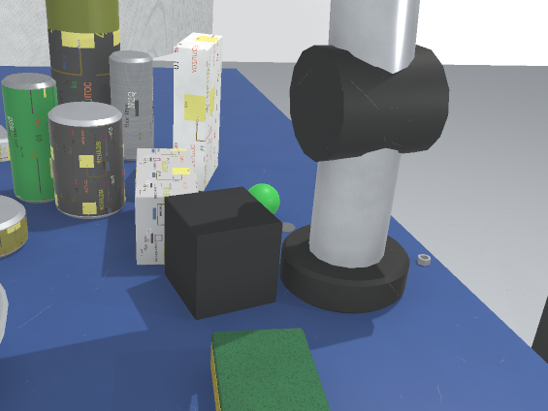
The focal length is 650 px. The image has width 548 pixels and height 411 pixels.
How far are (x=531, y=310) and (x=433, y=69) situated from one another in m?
1.872

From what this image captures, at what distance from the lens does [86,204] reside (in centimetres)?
69.9

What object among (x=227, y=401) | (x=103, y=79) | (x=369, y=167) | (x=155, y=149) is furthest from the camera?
(x=103, y=79)

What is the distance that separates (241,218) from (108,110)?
0.237m

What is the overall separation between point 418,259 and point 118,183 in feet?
1.088

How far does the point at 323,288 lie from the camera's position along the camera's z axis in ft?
1.870

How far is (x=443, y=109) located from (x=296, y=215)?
266 mm

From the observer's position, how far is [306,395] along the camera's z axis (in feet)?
1.415

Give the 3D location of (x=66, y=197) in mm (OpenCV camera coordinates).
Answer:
(-219, -8, 699)

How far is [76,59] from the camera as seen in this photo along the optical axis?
835 millimetres

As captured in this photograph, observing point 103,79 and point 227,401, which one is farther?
point 103,79

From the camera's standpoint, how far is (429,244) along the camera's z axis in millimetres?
2573

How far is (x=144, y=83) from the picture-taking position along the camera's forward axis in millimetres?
831

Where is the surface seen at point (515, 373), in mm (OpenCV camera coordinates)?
(198, 138, 516)

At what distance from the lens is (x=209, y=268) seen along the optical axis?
538 mm

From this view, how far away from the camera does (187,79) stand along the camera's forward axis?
0.743 m
